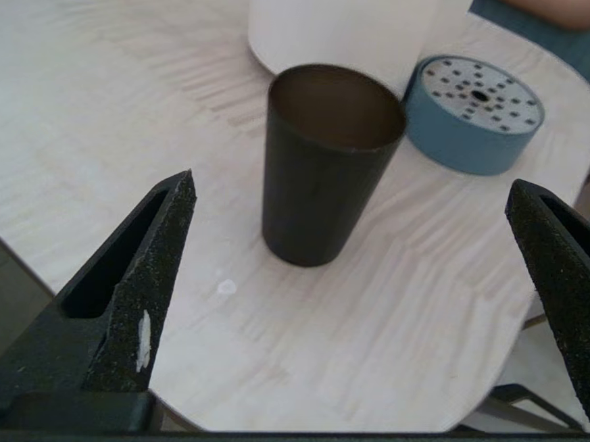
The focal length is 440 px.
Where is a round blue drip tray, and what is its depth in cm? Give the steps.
Position in the image: (474, 114)
Edges: (408, 85), (526, 144)
Size in the image = sqrt((526 - 408)**2 + (144 - 85)**2) = 132 px
Physical size ~ 12.1 cm
Distance from the camera = focal length * physical size / size in the image = 440 * 12.1 / 132 = 40.3 cm
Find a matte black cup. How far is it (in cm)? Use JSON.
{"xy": [322, 165], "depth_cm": 23.9}
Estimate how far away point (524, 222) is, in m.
0.122
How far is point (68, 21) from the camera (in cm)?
48.2
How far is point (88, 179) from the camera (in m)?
0.336
